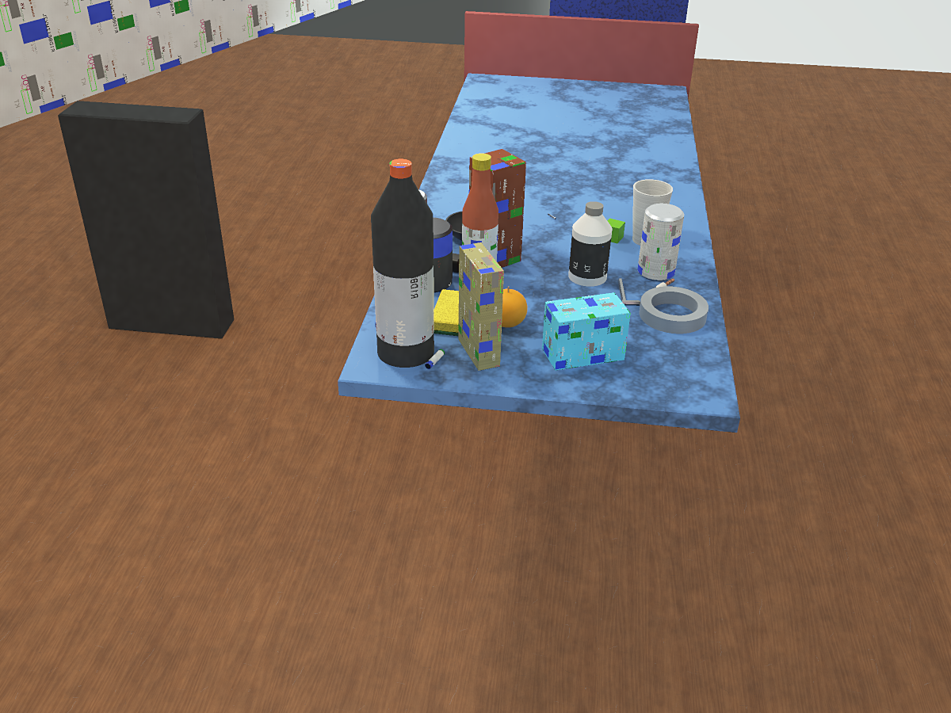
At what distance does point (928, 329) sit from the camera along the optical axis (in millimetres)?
3206

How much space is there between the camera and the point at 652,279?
1.665m

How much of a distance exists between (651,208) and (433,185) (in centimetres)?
53.4

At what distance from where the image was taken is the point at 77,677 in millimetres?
2008

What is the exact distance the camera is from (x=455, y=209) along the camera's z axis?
189.0cm

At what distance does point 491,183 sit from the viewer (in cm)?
159.2

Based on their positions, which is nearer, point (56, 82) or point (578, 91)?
point (578, 91)

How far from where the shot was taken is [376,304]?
4.620 feet

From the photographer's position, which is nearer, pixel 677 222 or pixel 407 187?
pixel 407 187

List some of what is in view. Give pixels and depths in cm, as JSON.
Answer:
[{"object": "battery", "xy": [434, 359], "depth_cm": 144.2}, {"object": "bottle", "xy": [590, 247], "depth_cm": 160.7}]

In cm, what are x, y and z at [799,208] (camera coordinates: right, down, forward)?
(134.8, -61.6, 396.0)

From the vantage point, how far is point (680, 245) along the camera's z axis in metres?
1.780

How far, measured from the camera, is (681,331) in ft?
5.015

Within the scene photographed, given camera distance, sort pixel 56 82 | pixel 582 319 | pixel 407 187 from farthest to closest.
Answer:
1. pixel 56 82
2. pixel 582 319
3. pixel 407 187

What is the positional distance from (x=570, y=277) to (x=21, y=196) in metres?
3.079

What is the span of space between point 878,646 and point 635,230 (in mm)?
1118

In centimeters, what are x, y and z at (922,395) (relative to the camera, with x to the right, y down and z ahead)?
(135.9, 11.9, 289.3)

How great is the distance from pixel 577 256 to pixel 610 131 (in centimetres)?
73.2
